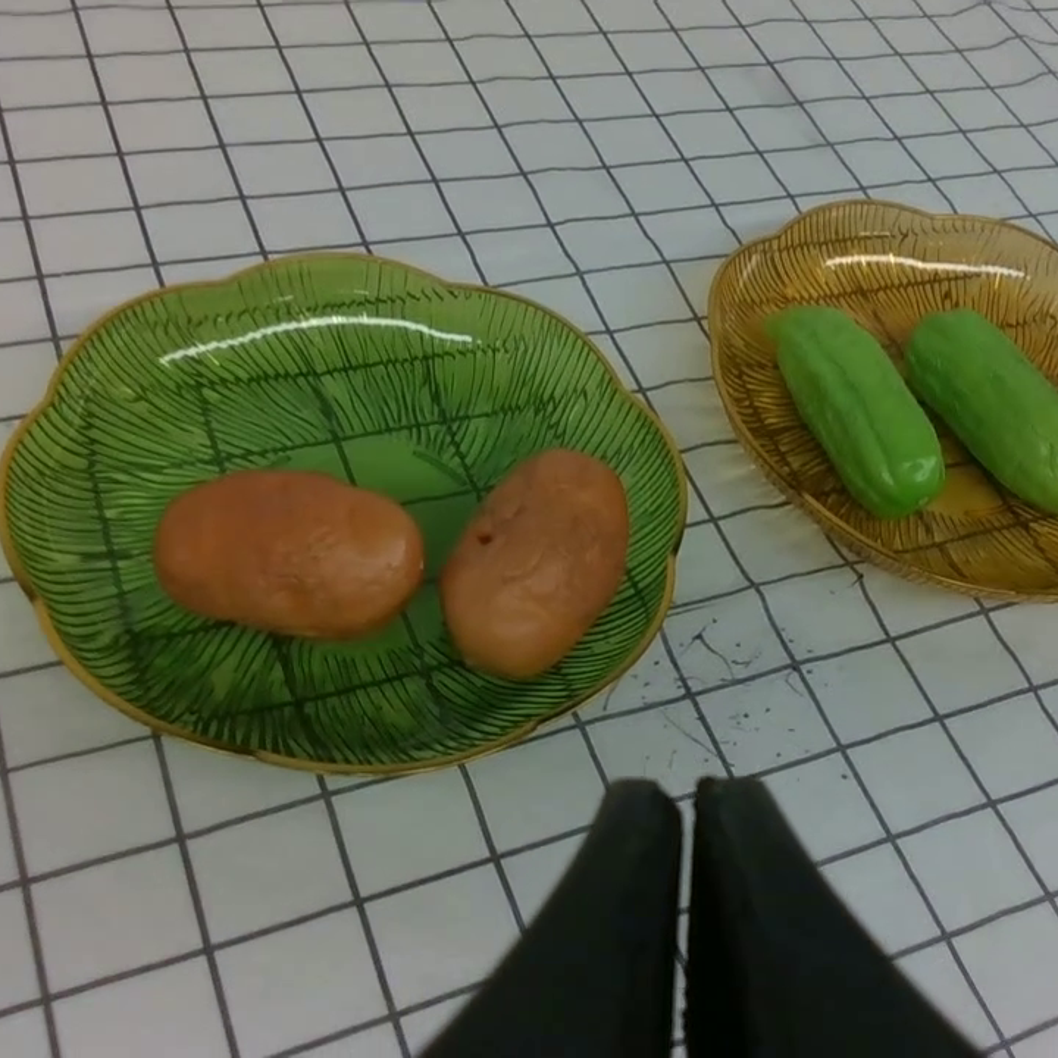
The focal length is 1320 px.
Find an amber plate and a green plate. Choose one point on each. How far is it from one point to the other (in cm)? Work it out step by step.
Amber plate: pixel (876, 259), depth ~ 67.2 cm
Green plate: pixel (368, 372), depth ~ 57.8 cm
Gap across the image ~ 24.6 cm
Depth gap = 67.2 - 57.8 = 9.4 cm
Distance = sqrt(gap across the image**2 + depth gap**2) = sqrt(24.6**2 + 9.4**2) = 26.3 cm
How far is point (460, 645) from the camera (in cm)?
46.8
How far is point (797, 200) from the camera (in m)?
0.73
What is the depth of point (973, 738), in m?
0.53
